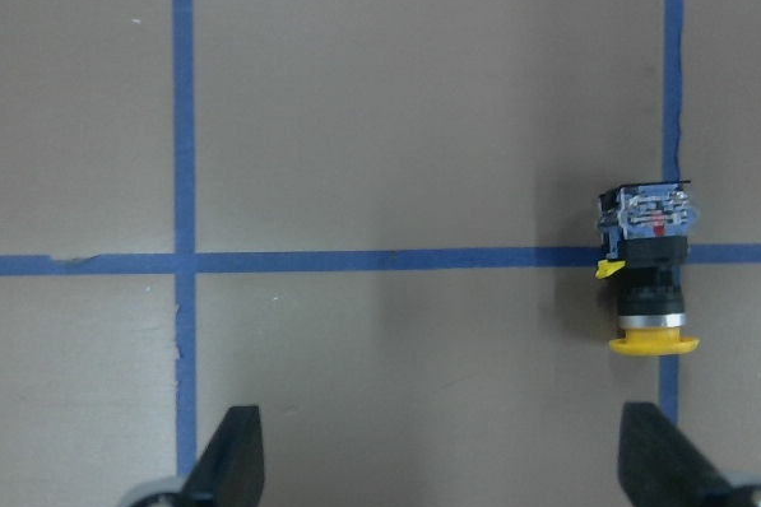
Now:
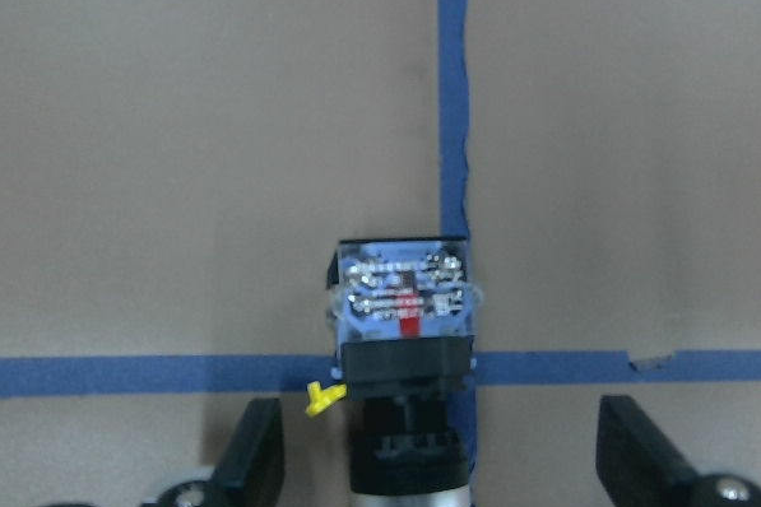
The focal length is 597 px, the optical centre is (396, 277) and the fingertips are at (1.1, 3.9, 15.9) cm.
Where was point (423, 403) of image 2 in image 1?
[662, 271]
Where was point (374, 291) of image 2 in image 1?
[640, 212]
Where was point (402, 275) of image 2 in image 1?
[655, 203]
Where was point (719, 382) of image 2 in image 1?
out of view
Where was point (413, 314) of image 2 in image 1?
[661, 224]
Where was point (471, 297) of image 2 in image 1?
[691, 214]
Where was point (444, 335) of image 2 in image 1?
[677, 235]
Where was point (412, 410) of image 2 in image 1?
[657, 274]
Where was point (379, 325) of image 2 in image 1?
[643, 230]
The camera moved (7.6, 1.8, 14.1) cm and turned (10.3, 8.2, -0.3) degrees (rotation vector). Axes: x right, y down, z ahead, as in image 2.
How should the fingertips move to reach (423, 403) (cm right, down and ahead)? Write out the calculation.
Same point in image 1: (662, 271)
Lens distortion: small
Without the rotation = (662, 271) rotated by (-10.3, -8.2, 0.3) degrees = (568, 378)
Disparity in x = 568 − 423 = 145 px
Pixels from centre = 568 − 396 = 172 px
Depth = (focal length × move right − pixels from centre × move ahead) ÷ disparity = (597 × 7.6 − 172 × 14.1) ÷ 145 = (4537.2 − 2425.2) ÷ 145 = 2112 ÷ 145 = 14.6 cm
Right of the camera = (x − centre x) × depth ÷ focal length = (423 − 396) × 14.6 ÷ 597 = 0.7 cm
Down from the camera = (y − centre y) × depth ÷ focal length = (403 − 277) × 14.6 ÷ 597 = 3.1 cm
From the fingertips = (right, down, depth) − fingertips = (0.7, 3.1, 14.6) − (1.1, 3.9, 15.9) = (-0.4, -0.8, -1.3) cm
Would the fingertips close on that exact spot? maybe
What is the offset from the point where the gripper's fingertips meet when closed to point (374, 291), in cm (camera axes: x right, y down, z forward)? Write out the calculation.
Same point in image 1: (640, 212)
Lens distortion: small
Without the rotation = (640, 212) rotated by (-10.3, -8.2, 0.3) degrees = (544, 321)
Disparity in x = 544 − 374 = 170 px
Pixels from centre = 544 − 396 = 148 px
Depth = (focal length × move right − pixels from centre × move ahead) ÷ disparity = (597 × 7.6 − 148 × 14.1) ÷ 170 = (4537.2 − 2086.8) ÷ 170 = 2450.4 ÷ 170 = 14.4 cm
Right of the camera = (x − centre x) × depth ÷ focal length = (374 − 396) × 14.4 ÷ 597 = -0.5 cm
Down from the camera = (y − centre y) × depth ÷ focal length = (291 − 277) × 14.4 ÷ 597 = 0.3 cm
From the fingertips = (right, down, depth) − fingertips = (-0.5, 0.3, 14.4) − (1.1, 3.9, 15.9) = (-1.6, -3.6, -1.5) cm
Would the fingertips close on that exact spot? no
